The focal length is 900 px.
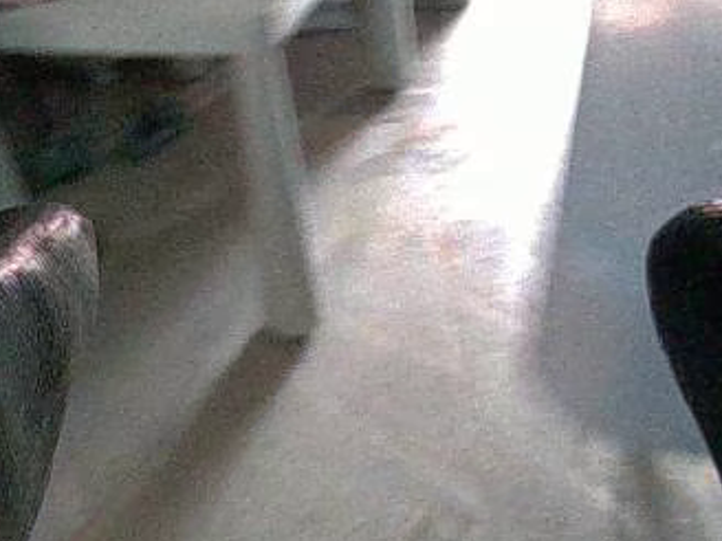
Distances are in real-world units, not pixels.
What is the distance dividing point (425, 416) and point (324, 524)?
173mm

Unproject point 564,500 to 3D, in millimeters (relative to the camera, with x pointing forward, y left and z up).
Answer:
(971, -213, -240)

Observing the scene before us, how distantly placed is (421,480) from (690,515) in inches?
10.90

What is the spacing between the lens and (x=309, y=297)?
3.787 feet

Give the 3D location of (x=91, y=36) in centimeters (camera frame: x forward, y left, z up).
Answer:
(94.8, 29.5, 25.6)

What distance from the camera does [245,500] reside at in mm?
1001

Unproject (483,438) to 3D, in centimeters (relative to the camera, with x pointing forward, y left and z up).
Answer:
(103.0, -13.6, -18.8)

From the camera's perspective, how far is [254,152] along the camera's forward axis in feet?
3.267

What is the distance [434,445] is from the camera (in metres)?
1.029

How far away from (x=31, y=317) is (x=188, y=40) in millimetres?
890

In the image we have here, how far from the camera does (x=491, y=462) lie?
100.7 centimetres

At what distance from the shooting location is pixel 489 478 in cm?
99.5

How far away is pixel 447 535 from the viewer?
3.135ft

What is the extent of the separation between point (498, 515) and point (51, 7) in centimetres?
74.1

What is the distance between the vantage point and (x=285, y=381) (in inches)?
43.93

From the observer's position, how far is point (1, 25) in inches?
38.49
